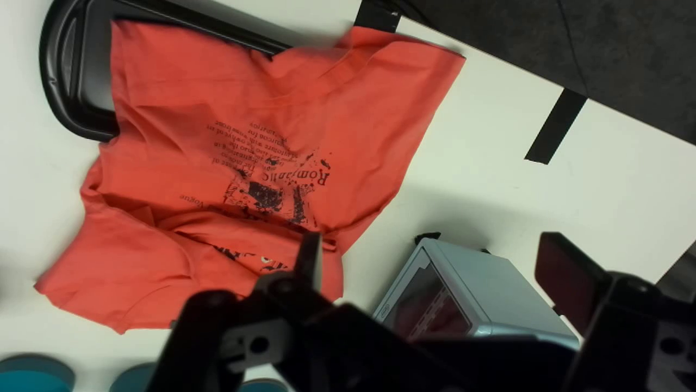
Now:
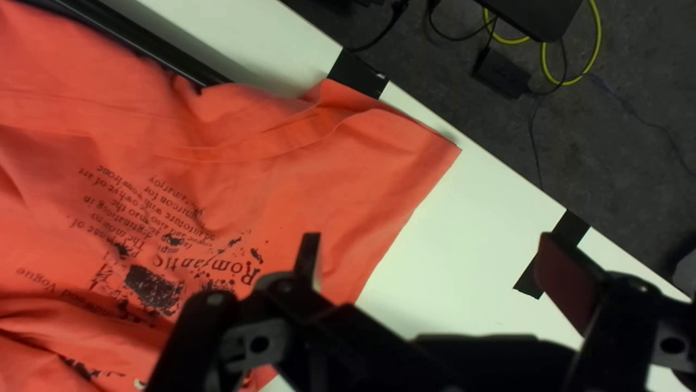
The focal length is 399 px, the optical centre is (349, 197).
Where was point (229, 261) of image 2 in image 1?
[308, 170]
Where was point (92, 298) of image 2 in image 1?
[225, 208]
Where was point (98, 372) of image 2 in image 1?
[238, 254]
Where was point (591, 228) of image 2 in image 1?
[590, 100]
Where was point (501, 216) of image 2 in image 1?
[507, 104]
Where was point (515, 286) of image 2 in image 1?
[526, 157]
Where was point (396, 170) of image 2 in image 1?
[417, 84]
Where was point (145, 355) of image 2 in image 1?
[266, 239]
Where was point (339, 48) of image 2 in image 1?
[359, 0]
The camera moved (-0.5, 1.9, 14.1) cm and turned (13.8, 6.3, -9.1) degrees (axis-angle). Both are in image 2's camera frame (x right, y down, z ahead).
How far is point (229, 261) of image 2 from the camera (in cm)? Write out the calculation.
Same point in image 1: (308, 170)
Lens distortion: small
Without the rotation = (308, 170) rotated by (-13.8, -6.3, 9.1) degrees = (259, 257)
Parallax in x = 259 − 229 = 30 px
Pixels from centre = 259 − 349 = -90 px
Depth = (focal length × move right − pixels from centre × move ahead) ÷ parallax = (399 × (-0.5) − (-90) × 14.1) ÷ 30 = (-199.5 − (-1269)) ÷ 30 = 1069.5 ÷ 30 = 35.6 cm
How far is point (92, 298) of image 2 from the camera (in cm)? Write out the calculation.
Same point in image 1: (225, 208)
Lens distortion: small
Without the rotation = (225, 208) rotated by (-13.8, -6.3, 9.1) degrees = (162, 284)
Parallax in x = 162 − 92 = 70 px
Pixels from centre = 162 − 349 = -187 px
Depth = (focal length × move right − pixels from centre × move ahead) ÷ parallax = (399 × (-0.5) − (-187) × 14.1) ÷ 70 = (-199.5 − (-2636.7)) ÷ 70 = 2437.2 ÷ 70 = 34.8 cm
